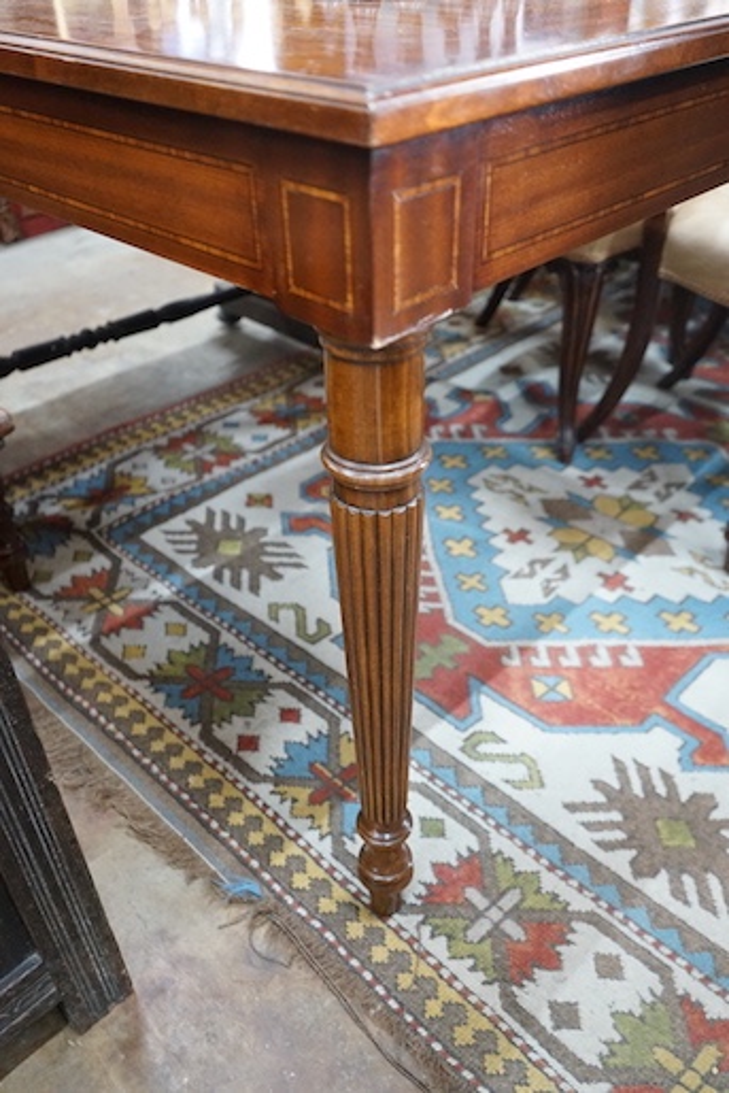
how long is the rectangular inlaid panel at (430, 239) actually, not in the image
(Unit: metres) 0.10 m
So how far is the table leg foot at (385, 866) from the curved chair leg at (634, 326)? (Unit: metres) 1.03 m
Width across the table leg foot at (385, 866), please. (Unit: metres) 0.05 m
Does the curved chair leg at (634, 326) stretch wider than 0.06 m? Write 1 for yes and 0 for no. 0
